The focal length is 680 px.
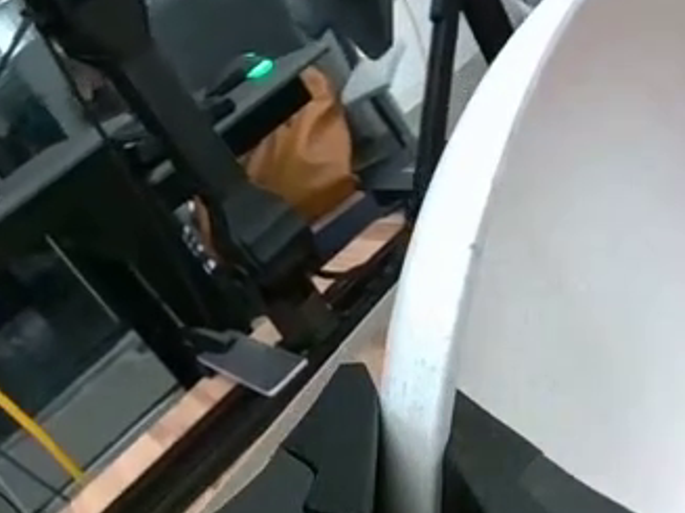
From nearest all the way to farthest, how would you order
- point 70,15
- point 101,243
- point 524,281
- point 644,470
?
point 524,281, point 644,470, point 70,15, point 101,243

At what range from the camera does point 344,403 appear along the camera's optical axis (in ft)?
0.298

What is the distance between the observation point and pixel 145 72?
1.837 feet

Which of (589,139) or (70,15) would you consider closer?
(589,139)

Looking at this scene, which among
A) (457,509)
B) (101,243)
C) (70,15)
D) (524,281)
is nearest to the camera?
(457,509)

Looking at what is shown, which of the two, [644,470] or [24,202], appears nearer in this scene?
[644,470]

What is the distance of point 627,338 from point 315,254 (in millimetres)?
486

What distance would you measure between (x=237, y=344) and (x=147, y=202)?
11.36 inches

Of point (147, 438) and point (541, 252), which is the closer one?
point (541, 252)

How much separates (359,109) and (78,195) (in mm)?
804

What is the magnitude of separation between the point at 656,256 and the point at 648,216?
0.011 meters

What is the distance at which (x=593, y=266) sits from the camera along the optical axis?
0.161 m

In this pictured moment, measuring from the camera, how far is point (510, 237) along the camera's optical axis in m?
0.136

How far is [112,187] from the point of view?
89.7 centimetres

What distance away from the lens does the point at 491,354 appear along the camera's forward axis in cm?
12.9

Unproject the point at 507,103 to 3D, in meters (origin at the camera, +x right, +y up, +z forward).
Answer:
(0.021, 0.020, 0.090)

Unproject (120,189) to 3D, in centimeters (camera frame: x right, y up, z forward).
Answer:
(-30.0, 9.0, 90.3)

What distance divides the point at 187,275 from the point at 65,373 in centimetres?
254.0

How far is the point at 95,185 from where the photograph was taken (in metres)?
0.888

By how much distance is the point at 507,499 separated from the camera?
0.065 meters

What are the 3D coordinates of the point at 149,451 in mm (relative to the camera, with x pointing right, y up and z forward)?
(-205, -206, 698)

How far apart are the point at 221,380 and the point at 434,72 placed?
15.77 inches

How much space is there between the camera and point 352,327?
669mm
